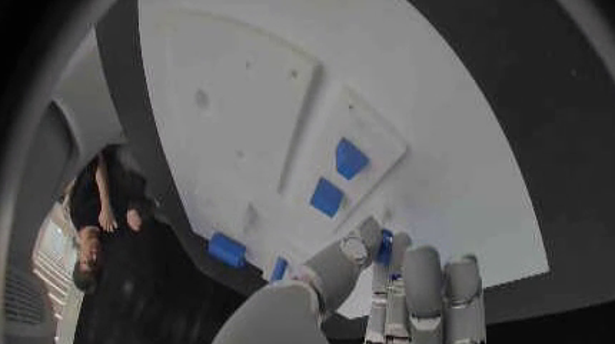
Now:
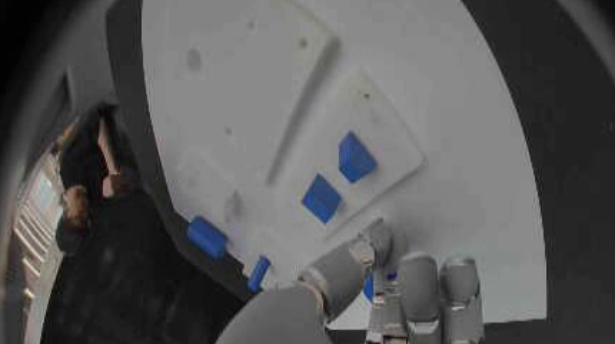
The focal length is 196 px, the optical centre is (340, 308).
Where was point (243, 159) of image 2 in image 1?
[255, 175]
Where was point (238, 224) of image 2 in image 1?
[255, 233]
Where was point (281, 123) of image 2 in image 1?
[284, 141]
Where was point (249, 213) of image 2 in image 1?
[264, 221]
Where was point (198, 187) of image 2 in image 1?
[215, 206]
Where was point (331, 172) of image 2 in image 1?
[331, 173]
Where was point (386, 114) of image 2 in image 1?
[369, 118]
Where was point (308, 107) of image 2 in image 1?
[305, 124]
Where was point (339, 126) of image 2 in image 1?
[332, 135]
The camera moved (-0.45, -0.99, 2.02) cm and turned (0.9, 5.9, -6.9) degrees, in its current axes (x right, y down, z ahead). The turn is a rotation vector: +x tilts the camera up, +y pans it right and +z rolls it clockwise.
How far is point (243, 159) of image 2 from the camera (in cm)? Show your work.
Match in image 1: (255, 175)
Lens distortion: too large to triangulate
Depth by eye ≈ 12.4 cm
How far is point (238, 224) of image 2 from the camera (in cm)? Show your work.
Match in image 1: (255, 233)
Lens distortion: too large to triangulate
Depth by eye ≈ 21.6 cm
